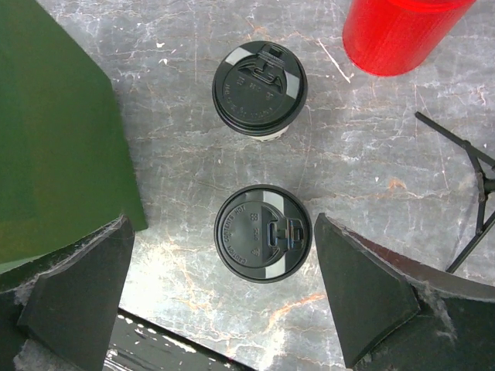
1. left or right for the black lid near [263, 226]
Right
2. Tell me whether the green bag near [15, 146] is left or right of the end effector.
Left
3. how much further forward from fingertips to the black lid near [263, 226]
78 millimetres
4. The green bag near [15, 146] — depth?
209 millimetres
